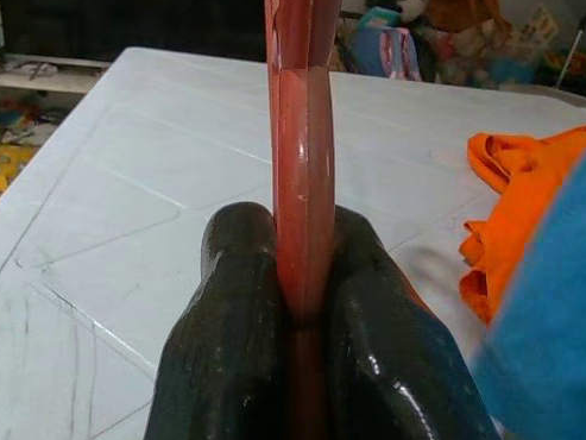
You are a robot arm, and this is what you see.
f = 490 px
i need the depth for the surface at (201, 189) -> 0.357 m
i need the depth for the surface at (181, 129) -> 0.462 m
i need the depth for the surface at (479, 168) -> 0.471 m
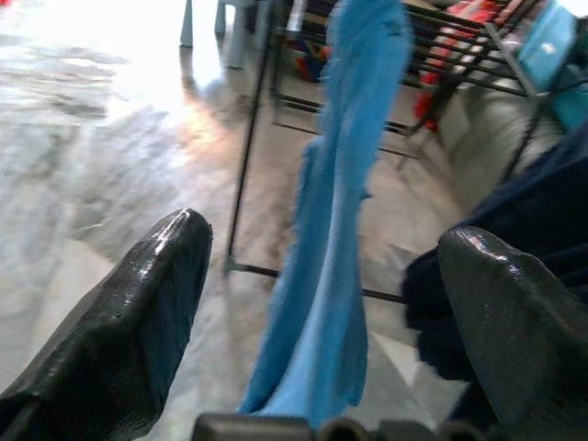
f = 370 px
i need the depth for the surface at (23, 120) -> 1.141 m
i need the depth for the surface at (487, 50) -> 0.990 m
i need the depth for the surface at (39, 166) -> 1.039 m
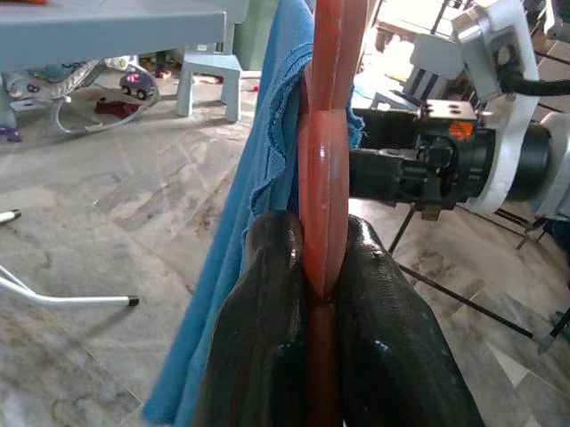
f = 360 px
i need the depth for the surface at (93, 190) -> 1.235 m
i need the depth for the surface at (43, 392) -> 0.749 m
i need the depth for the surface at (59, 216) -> 1.108 m
